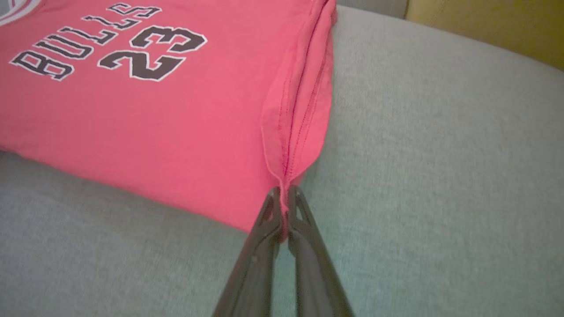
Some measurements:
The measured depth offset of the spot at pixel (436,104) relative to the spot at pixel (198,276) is 6.1 centimetres.
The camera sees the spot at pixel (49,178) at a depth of 17.2 centimetres.
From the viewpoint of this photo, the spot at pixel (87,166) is 15.1 centimetres away.
